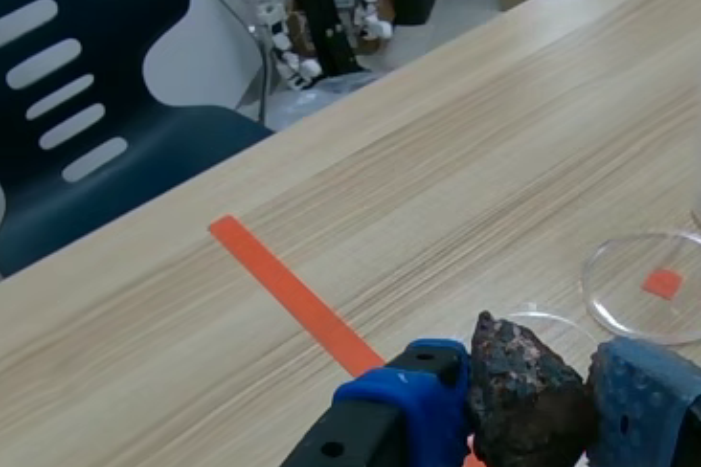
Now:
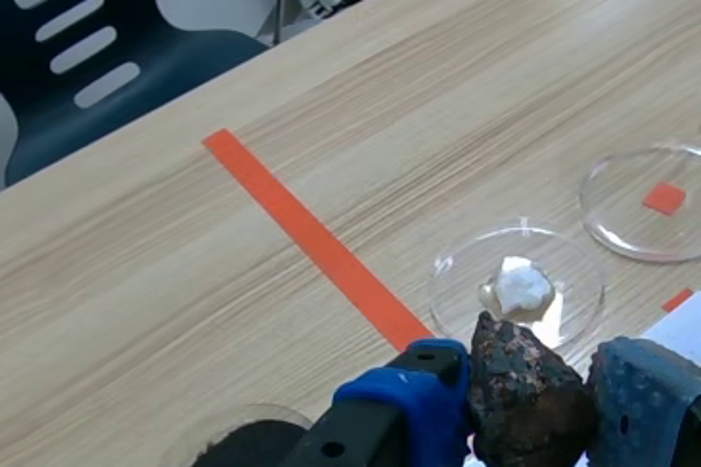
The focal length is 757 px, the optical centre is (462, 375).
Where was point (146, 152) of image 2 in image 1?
[152, 238]
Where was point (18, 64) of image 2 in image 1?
[6, 140]
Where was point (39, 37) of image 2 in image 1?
[29, 115]
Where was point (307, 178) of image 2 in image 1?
[314, 265]
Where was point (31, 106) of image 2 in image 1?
[20, 182]
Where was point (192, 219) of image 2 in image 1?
[201, 305]
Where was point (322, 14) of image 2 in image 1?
[301, 85]
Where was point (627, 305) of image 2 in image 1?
hidden
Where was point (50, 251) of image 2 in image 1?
[60, 339]
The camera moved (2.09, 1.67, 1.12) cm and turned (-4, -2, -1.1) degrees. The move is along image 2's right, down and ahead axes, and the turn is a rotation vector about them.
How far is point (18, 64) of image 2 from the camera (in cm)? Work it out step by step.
Same point in image 1: (6, 140)
Lens distortion: too large to triangulate
Depth ≈ 101.6 cm
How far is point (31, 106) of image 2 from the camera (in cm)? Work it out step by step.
Same point in image 1: (20, 182)
Lens distortion: small
With the camera's turn undone = (20, 182) rotated by (4, 2, 1.1) degrees = (50, 121)
Shift in x = 50 - 31 = 19 px
Pixels from centre = 50 - 462 = -412 px
Depth = (focal length * move right - pixels from centre * move ahead) / shift = (757 * 2.09 - (-412) * 1.12) / 19 = (1582.13 - (-461.44)) / 19 = 2043.57 / 19 = 107.6 cm
